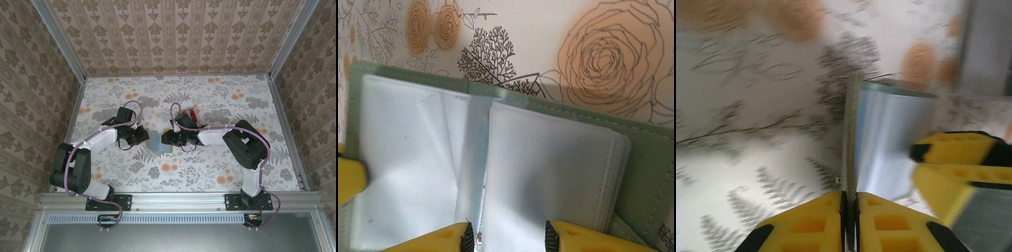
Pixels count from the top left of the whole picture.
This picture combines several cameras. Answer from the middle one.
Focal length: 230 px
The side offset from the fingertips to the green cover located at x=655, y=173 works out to 4.6 centimetres right.
